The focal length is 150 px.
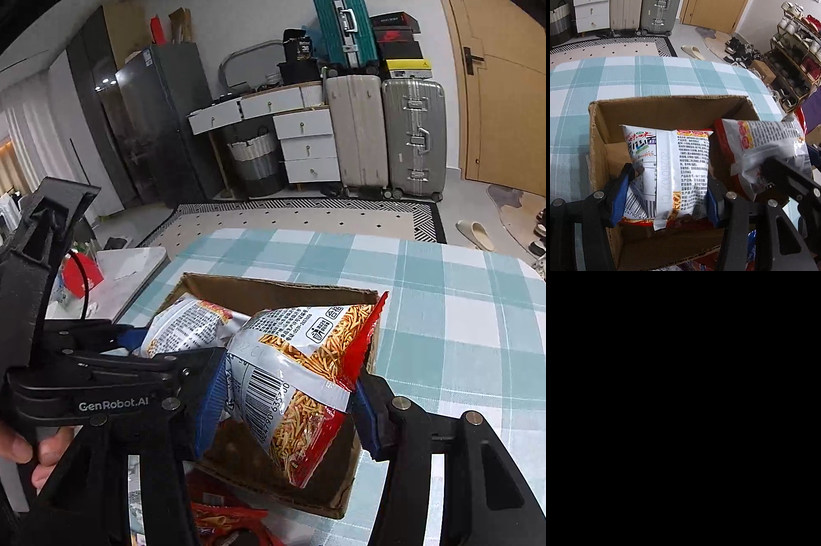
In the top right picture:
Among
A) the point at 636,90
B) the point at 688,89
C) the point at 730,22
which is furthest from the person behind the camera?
the point at 730,22

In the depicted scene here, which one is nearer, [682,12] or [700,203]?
[700,203]

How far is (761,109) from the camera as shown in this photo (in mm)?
362

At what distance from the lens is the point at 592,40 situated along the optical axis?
96.9cm

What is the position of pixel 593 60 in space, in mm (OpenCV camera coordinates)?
(-228, -192, 283)

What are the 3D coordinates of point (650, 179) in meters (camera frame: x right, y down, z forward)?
(-0.021, 0.027, 0.085)

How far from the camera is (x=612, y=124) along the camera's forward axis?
16.4 centimetres

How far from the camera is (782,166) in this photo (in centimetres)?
8.9

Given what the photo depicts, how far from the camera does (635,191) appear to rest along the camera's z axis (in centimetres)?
8.8

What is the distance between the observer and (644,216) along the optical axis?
0.269 feet

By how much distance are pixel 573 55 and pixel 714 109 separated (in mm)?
1311

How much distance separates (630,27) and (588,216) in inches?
61.11

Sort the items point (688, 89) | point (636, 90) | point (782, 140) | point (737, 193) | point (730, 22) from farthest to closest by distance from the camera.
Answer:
1. point (730, 22)
2. point (688, 89)
3. point (636, 90)
4. point (782, 140)
5. point (737, 193)

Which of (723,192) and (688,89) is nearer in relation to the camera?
(723,192)

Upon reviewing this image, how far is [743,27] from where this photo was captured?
1.759 metres

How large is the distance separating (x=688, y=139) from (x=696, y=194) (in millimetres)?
38

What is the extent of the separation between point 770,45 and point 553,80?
193.0 centimetres

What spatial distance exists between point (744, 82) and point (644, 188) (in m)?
0.422

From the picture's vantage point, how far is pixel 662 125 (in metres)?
0.193

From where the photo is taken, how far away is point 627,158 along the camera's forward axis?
0.202 meters

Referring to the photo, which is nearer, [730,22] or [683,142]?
[683,142]

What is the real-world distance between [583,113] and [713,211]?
25.7 cm

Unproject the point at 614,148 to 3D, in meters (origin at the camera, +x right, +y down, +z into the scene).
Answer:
(-0.106, 0.020, 0.203)
